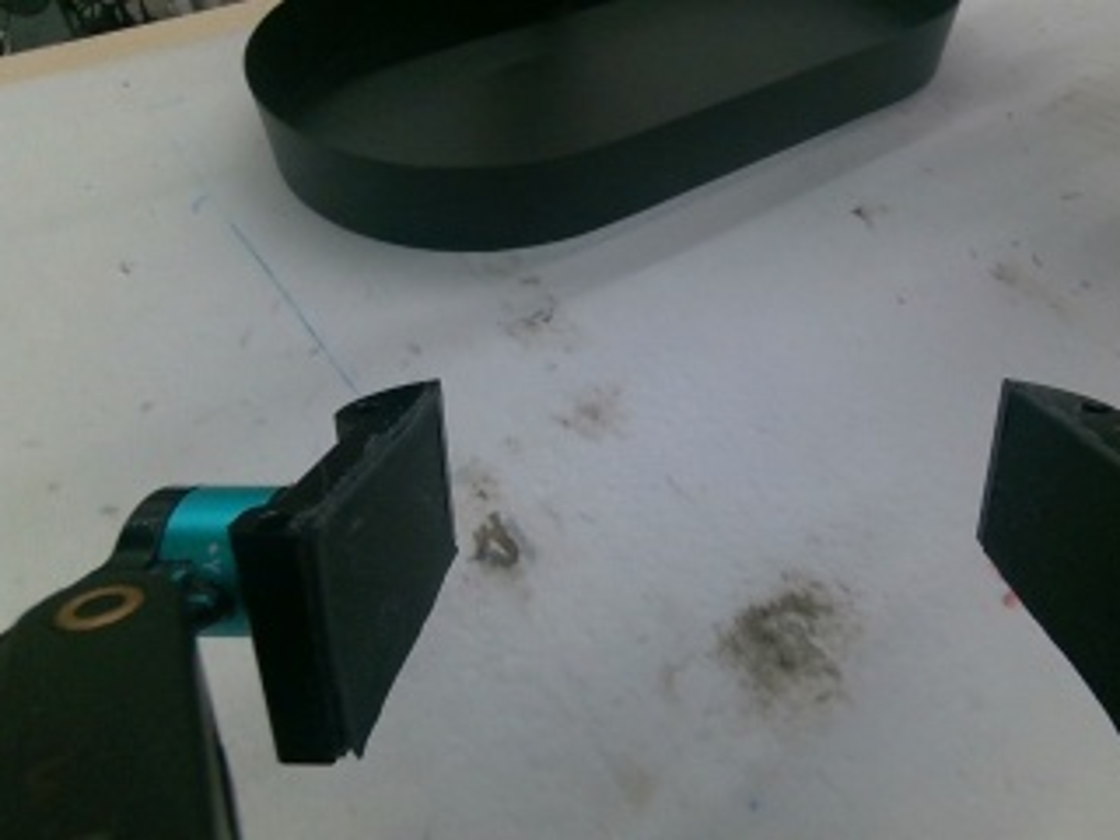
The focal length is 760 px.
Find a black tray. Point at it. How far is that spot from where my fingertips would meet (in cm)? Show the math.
Where the fingertips would meet: at (716, 470), depth ≈ 11.4 cm
Black tray: at (484, 124), depth ≈ 28.2 cm
Forward = object depth - fingertip depth = 28.2 - 11.4 = 16.8 cm
Right of the fingertips ≈ -7.2 cm
Down from the fingertips ≈ -11.8 cm
Distance = √(forward² + right² + down²) = √(16.8² + (-7.2)² + (-11.8)²) = 21.8 cm
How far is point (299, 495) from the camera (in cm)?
7.4
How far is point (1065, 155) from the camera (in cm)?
29.4
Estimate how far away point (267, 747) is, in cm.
14.2
